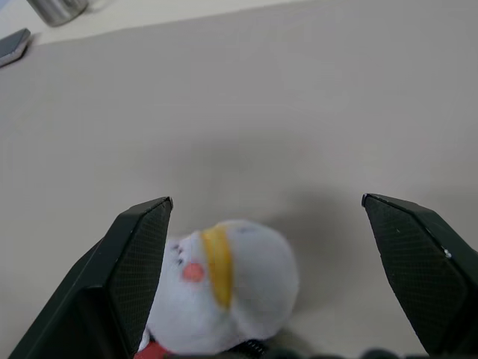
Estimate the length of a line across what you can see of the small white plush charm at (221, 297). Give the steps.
Real span ≈ 5.0 cm
Opposite edges: (202, 231), (235, 344)
Span in pixels = sqrt((235 - 202)^2 + (344 - 231)^2) = 118 px
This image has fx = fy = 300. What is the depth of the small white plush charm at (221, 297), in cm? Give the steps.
Distance = focal length * real span / span in pixels = 300 * 5.0 / 118 = 12.7 cm
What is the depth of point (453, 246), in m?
0.07
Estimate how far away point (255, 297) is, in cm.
12.2
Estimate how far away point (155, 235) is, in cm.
8.8
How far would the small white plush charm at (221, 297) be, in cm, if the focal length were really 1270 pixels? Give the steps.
Distance = focal length * real span / span in pixels = 1270 * 5.0 / 118 = 53.8 cm
